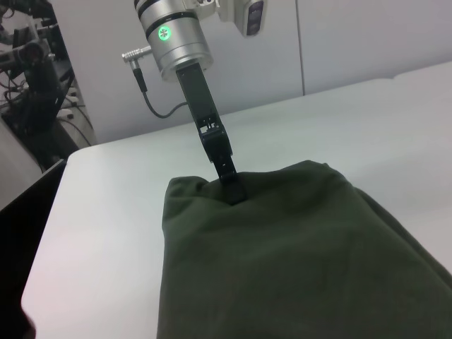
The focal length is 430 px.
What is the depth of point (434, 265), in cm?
33.7
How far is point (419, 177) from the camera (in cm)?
46.3
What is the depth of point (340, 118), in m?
0.653
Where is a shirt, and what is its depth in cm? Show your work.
Position in the image: (296, 255)
Endpoints: (164, 249), (425, 249)
Span in the image = 425 - 164 = 261 px
Physical span ~ 22.5 cm
Depth = focal length * physical span / span in the image = 430 * 22.5 / 261 = 37.1 cm
